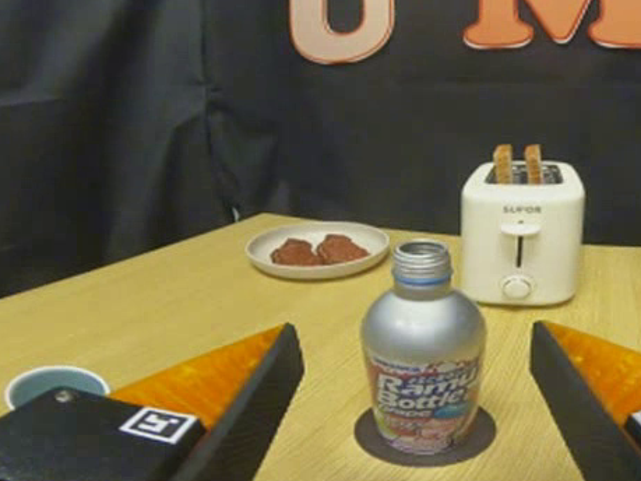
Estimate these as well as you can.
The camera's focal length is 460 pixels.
| the white toaster at (522, 250) depth from viewpoint (centimeters) | 44 |
| the dark coaster at (376, 446) distance from viewpoint (centimeters) | 29 |
| the plate at (317, 250) depth value (centimeters) | 67 |
| distant one of the spot at pixel (303, 480), the bottle at (422, 351) | spot at pixel (303, 480) |
| the spot at pixel (532, 224) observed depth (centimeters) | 42 |
| depth reading for the spot at pixel (522, 148) (centimeters) | 69 |
